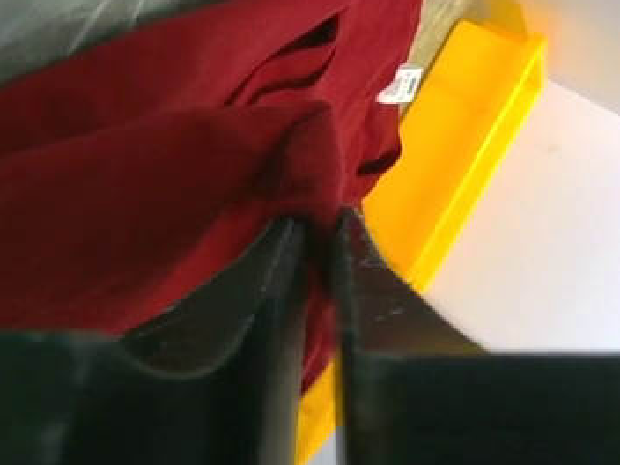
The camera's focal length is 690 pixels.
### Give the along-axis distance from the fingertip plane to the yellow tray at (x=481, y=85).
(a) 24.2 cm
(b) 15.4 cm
(a)

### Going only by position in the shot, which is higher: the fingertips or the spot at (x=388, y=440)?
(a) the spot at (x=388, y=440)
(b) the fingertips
(b)

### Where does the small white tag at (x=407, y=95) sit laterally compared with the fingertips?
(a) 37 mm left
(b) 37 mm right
(b)

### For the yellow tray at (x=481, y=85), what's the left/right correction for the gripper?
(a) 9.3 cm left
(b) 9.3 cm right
(b)

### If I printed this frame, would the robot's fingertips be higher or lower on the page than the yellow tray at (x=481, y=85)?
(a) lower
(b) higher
(a)

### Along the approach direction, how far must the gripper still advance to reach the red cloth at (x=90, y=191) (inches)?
0.4 in.

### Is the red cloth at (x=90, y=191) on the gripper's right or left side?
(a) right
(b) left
(b)

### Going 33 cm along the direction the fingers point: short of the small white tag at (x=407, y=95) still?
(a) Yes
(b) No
(b)

